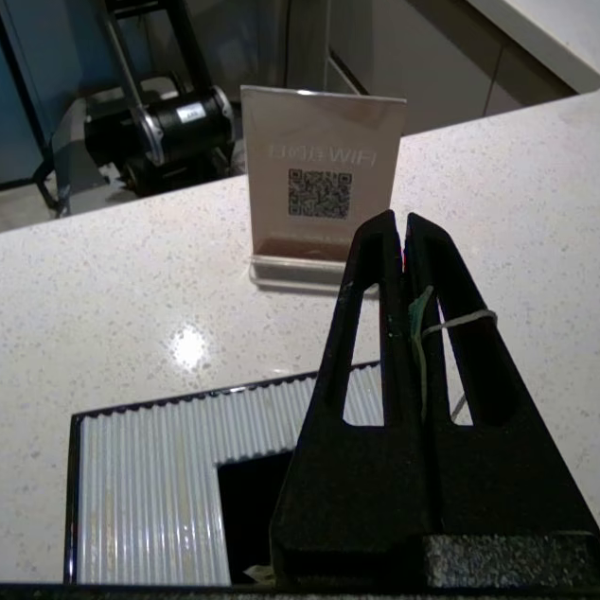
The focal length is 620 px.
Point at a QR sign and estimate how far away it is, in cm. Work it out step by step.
Location: (320, 189)
Endpoints: (288, 192), (350, 195)
Apparent size = sqrt((350 - 288)^2 + (195 - 192)^2) = 62 px
True size: about 4.3 cm
Distance = focal length * true size / apparent size = 620 * 4.3 / 62 = 43.0 cm
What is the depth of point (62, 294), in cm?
45.6
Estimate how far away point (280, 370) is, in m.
0.427
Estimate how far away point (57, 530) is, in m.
0.346
